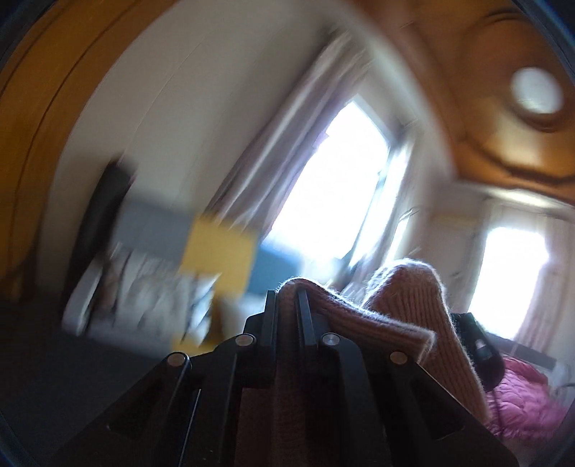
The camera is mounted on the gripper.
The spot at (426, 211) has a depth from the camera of 279 cm.
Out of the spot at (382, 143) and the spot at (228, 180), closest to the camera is the spot at (228, 180).
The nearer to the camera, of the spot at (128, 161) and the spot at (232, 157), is the spot at (128, 161).
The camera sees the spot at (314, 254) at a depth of 180 cm.
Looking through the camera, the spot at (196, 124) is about 104 cm away.
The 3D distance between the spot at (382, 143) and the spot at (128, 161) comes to 229 cm.
